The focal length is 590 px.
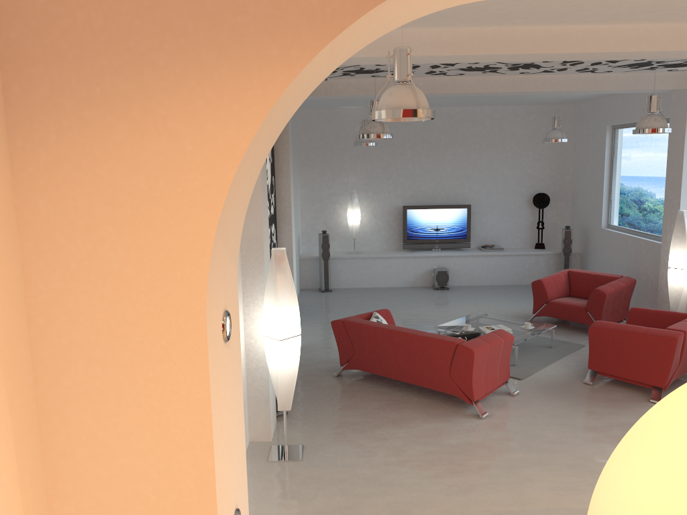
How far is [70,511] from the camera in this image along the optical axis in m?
1.75

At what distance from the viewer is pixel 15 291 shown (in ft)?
5.26

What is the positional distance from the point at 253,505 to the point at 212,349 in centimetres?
305

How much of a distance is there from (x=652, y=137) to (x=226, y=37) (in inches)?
361

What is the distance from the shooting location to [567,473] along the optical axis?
15.4 ft

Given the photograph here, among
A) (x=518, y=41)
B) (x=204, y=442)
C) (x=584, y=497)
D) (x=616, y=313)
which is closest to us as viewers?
(x=204, y=442)

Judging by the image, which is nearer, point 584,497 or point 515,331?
point 584,497

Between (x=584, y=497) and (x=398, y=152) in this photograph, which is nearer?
(x=584, y=497)

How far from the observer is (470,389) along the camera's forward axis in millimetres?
5731

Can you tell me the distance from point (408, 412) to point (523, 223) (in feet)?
23.9

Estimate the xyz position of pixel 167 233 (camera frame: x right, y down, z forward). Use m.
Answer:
(-0.48, -0.06, 1.62)

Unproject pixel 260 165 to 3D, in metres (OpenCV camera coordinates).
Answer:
(-0.28, -0.31, 2.02)

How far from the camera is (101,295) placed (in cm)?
165

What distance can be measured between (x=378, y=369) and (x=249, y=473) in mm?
2086

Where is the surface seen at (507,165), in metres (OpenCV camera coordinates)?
(3.30, -1.84, 11.97)

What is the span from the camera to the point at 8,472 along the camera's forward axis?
155cm

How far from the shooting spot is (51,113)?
5.15 feet

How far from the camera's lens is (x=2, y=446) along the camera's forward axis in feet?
5.02

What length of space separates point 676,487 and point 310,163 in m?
10.5

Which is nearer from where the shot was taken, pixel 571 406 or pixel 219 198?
pixel 219 198

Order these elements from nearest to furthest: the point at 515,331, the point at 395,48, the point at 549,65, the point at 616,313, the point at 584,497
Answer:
1. the point at 395,48
2. the point at 584,497
3. the point at 549,65
4. the point at 515,331
5. the point at 616,313

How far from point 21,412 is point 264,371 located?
3662 millimetres

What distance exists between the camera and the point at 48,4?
5.01ft
